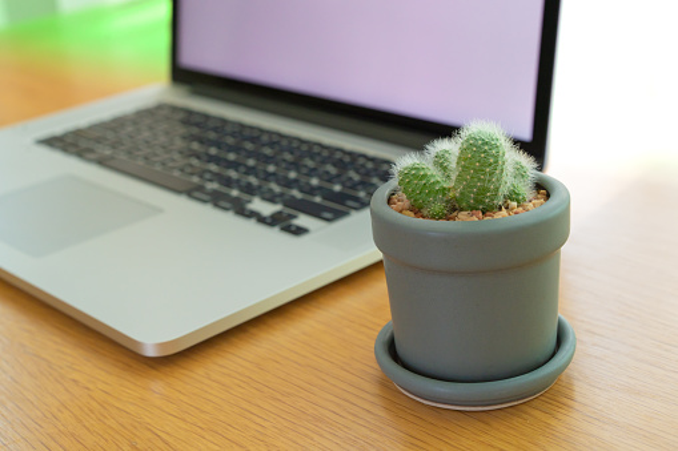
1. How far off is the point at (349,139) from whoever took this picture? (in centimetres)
About 88.5cm
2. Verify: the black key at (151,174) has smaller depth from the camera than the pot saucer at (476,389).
No
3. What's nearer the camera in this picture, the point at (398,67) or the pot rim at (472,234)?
The pot rim at (472,234)
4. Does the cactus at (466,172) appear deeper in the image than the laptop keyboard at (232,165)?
No
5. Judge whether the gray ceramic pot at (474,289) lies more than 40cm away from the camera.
Yes
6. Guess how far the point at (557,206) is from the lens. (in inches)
About 20.9in
